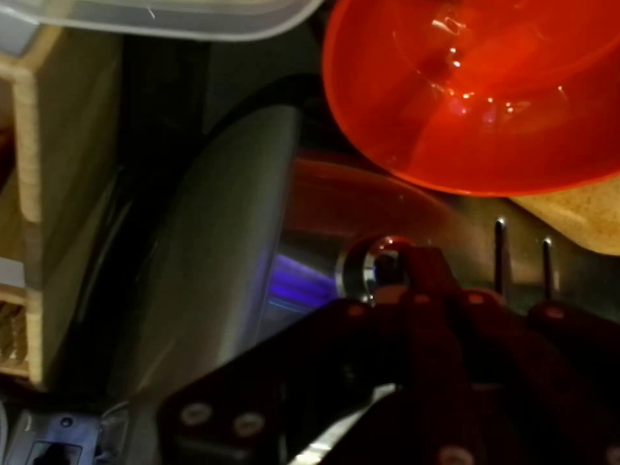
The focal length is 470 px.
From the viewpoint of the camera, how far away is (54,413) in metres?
0.377

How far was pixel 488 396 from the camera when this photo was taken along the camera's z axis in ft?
0.300

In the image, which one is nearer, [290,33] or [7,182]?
[7,182]

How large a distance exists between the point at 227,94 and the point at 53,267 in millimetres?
119

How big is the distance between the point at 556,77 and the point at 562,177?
0.042 meters

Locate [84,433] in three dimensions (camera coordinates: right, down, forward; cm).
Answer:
(-17.5, 15.7, 38.1)

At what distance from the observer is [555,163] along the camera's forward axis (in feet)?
0.619

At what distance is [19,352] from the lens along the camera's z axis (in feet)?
0.873

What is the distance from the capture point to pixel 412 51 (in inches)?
7.57

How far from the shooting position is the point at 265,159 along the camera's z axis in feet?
0.619

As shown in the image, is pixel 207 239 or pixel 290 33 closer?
pixel 207 239

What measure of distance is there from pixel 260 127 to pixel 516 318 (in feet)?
0.411

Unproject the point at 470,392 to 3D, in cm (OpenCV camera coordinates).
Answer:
(2.9, 2.9, 8.5)

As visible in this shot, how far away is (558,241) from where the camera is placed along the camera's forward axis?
0.236m

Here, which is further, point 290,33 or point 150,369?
point 290,33

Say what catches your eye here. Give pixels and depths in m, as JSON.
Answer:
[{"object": "knob", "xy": [371, 268], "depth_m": 0.175}, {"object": "wooden box", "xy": [73, 162], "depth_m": 0.205}]

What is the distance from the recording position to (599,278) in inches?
9.50

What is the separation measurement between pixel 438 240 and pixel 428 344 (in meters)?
0.112
